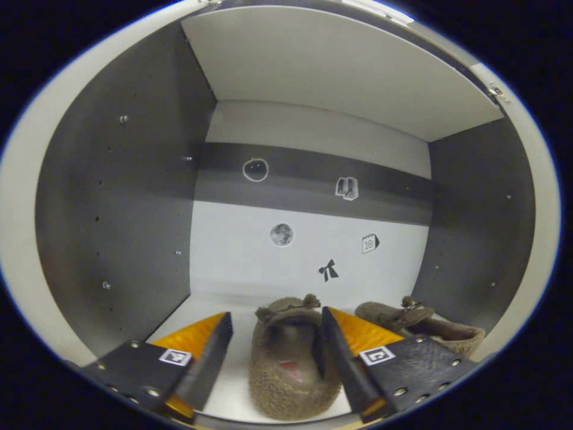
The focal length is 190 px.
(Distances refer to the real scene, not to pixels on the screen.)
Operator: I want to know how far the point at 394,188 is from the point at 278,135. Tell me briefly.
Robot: 25.2 centimeters or so.
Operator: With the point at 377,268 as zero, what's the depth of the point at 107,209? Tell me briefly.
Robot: -23.7 centimeters.
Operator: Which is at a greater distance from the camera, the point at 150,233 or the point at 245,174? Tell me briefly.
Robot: Probably the point at 245,174.
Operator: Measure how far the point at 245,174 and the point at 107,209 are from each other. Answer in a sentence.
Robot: I'd say 22.6 centimeters.
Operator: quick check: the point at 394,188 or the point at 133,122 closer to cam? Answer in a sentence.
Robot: It looks like the point at 133,122 is nearer.
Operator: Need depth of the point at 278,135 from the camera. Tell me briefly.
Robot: Roughly 30.8 centimeters.
